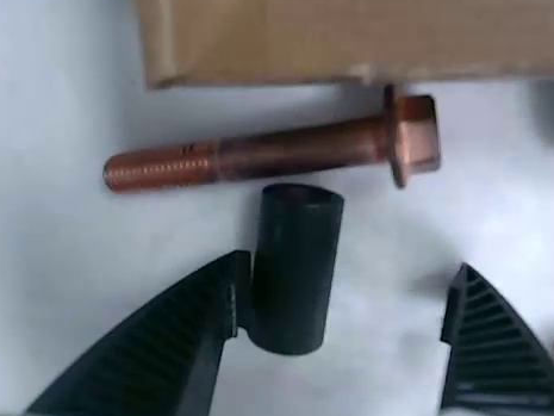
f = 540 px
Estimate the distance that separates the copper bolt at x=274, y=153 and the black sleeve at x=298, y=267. about 2.6 cm
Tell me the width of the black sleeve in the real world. about 1.9 cm
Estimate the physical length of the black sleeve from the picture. about 4.0 cm
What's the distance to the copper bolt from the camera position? about 11.4 cm
